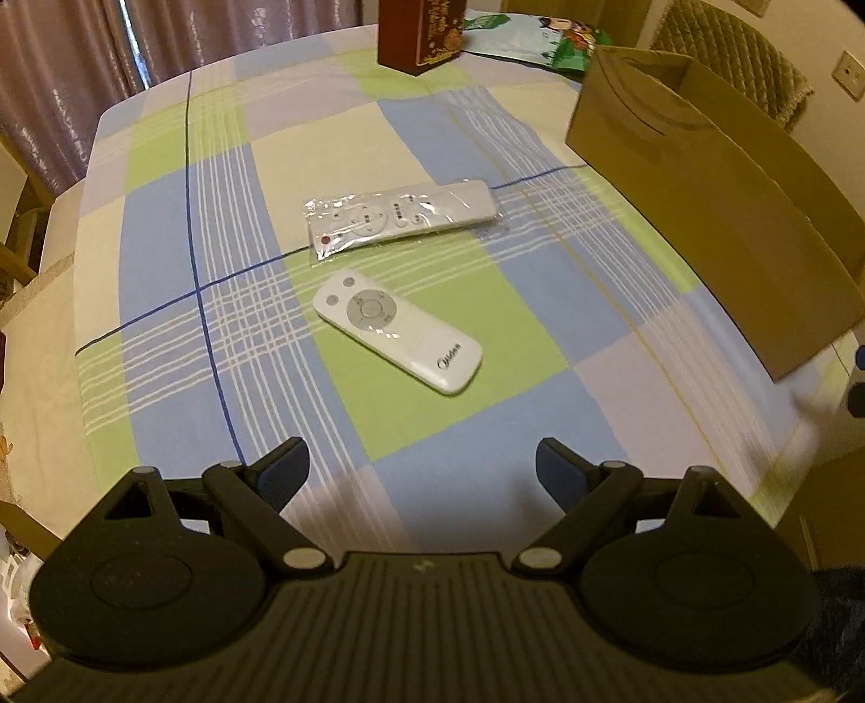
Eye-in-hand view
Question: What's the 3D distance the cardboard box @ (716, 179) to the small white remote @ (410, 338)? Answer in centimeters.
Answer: 28.4 centimeters

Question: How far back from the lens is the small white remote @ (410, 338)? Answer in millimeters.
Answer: 252 millimeters

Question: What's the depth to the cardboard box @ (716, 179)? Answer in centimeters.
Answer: 24.8 centimeters

